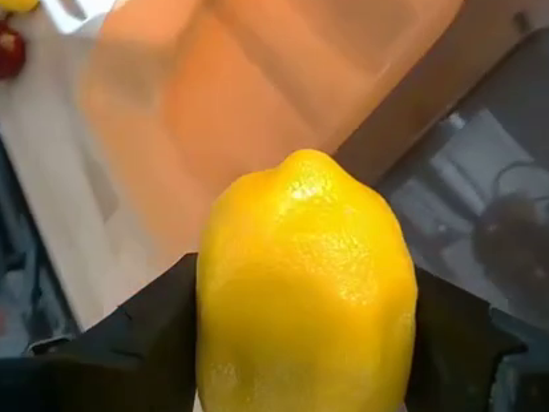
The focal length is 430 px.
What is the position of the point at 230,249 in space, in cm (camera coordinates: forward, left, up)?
(8.1, 0.8, -0.8)

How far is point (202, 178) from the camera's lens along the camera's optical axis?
0.324m

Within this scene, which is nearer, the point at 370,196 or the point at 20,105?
the point at 370,196

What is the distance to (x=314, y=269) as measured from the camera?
76 mm

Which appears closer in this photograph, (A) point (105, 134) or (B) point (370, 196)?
(B) point (370, 196)

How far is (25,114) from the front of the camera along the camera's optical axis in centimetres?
49.7

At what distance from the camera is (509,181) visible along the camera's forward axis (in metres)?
0.204

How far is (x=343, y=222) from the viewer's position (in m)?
0.081

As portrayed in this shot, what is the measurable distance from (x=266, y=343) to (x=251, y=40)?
0.257m

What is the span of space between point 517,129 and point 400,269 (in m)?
0.156

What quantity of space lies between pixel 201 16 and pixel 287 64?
0.299 feet

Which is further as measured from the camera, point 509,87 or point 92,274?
point 92,274

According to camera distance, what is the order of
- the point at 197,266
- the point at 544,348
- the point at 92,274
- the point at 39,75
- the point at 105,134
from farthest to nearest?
the point at 39,75, the point at 92,274, the point at 105,134, the point at 197,266, the point at 544,348

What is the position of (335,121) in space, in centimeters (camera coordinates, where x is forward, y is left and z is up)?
(25.7, -3.6, 5.0)

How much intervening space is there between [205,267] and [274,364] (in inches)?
0.89

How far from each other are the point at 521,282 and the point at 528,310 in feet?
0.042

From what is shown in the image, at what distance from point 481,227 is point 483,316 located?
153mm

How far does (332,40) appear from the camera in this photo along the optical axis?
258mm

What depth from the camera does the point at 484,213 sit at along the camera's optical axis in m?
0.210

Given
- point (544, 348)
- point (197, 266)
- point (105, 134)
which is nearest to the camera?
point (544, 348)

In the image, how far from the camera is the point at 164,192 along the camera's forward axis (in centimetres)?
34.9

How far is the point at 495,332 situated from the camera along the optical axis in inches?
2.65

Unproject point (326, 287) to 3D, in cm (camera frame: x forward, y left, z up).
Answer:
(7.6, -0.9, -1.4)
